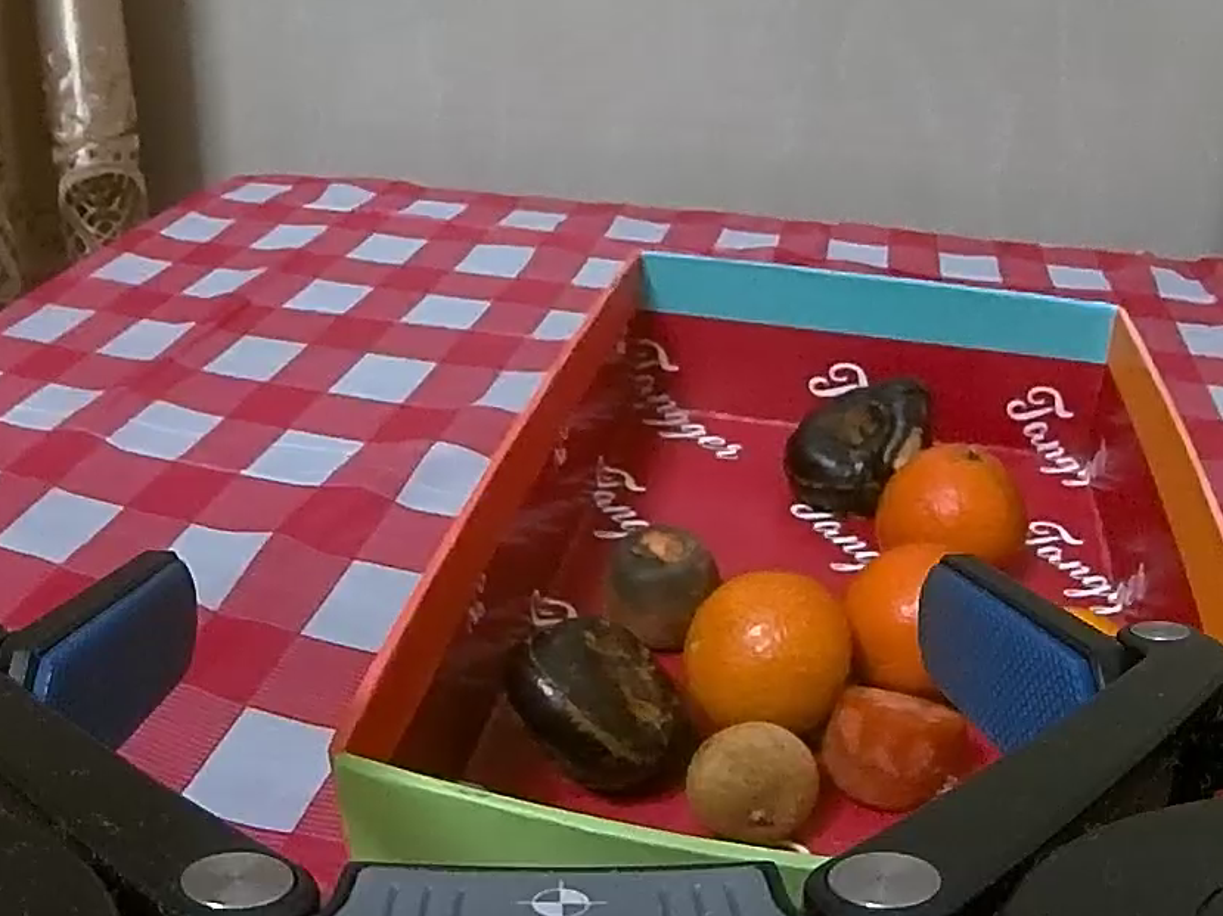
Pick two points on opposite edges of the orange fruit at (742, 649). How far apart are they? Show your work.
Actual size ≈ 3.6 cm
Endpoints: (683, 648), (850, 653)
Size in the image = sqrt((850 - 683)^2 + (653 - 648)^2) = 167 px
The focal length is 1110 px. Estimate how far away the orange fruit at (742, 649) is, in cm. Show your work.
Distance = focal length * actual size / size in the image = 1110 * 3.6 / 167 = 23.9 cm
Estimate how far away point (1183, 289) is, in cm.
48.5
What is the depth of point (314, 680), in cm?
25.8
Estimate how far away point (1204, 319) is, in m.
0.455
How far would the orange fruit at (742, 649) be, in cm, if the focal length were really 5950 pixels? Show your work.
Distance = focal length * actual size / size in the image = 5950 * 3.6 / 167 = 128.3 cm
